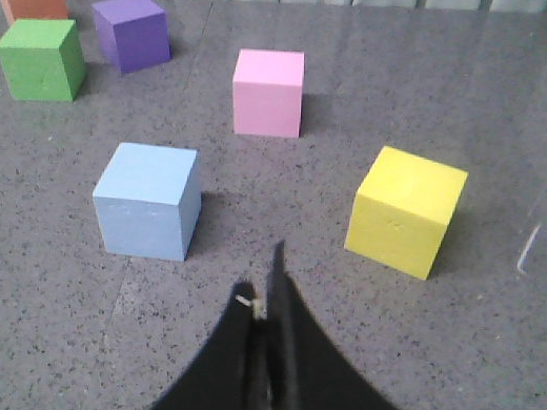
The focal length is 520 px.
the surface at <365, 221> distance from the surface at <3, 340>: 24.9 cm.
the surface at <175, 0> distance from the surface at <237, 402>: 72.1 cm.
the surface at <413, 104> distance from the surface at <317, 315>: 28.5 cm.
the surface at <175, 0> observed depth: 70.8 cm.
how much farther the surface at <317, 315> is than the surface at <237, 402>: 28.1 cm.
